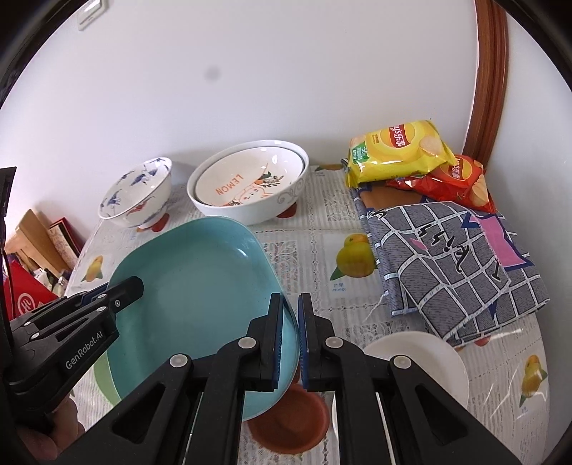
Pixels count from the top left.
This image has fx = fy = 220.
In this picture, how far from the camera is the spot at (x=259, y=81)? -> 31.4 cm.
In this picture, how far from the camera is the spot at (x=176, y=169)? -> 43.0 cm.
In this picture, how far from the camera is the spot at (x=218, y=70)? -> 28.8 cm.
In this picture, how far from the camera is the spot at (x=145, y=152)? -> 38.9 cm.
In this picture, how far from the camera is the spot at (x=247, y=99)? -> 33.9 cm.
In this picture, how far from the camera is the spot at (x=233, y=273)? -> 16.1 cm.
